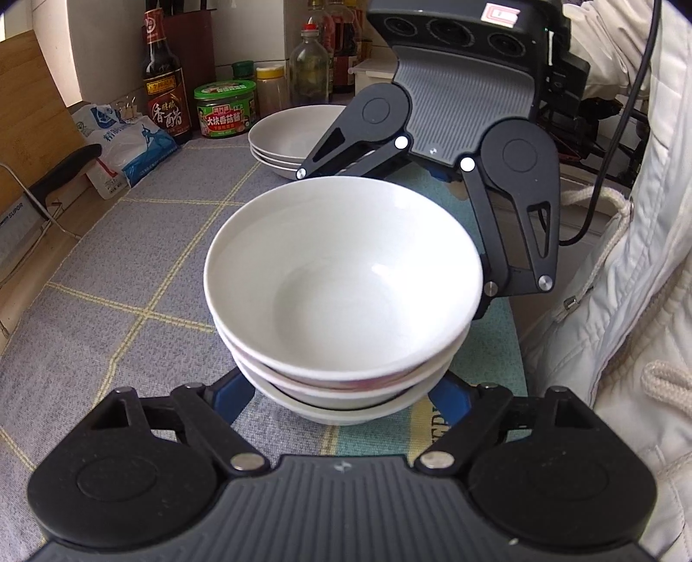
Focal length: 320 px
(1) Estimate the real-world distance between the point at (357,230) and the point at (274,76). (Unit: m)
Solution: roughly 0.467 m
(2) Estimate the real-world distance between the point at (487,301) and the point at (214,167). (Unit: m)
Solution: roughly 0.370 m
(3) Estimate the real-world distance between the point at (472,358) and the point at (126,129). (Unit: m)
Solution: roughly 0.507 m
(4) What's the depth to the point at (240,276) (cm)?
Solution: roughly 13.8 cm
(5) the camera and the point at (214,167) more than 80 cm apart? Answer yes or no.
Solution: no
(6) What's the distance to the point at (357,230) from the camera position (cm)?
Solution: roughly 16.4 cm
